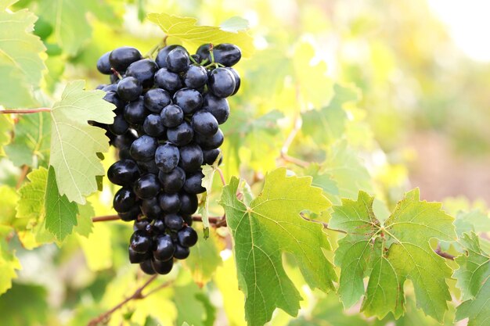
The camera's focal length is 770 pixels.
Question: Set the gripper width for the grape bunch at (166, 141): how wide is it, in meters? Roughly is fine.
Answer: It measures about 0.11 m.

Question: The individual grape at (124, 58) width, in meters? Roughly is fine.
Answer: 0.02 m wide.

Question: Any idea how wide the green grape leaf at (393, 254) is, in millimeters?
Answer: roughly 111 mm

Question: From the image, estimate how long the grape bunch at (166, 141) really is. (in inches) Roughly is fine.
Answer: Best guess, 7 in.

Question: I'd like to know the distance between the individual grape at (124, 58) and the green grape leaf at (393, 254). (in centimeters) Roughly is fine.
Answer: 28 cm

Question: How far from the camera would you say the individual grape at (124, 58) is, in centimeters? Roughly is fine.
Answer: Approximately 65 cm.

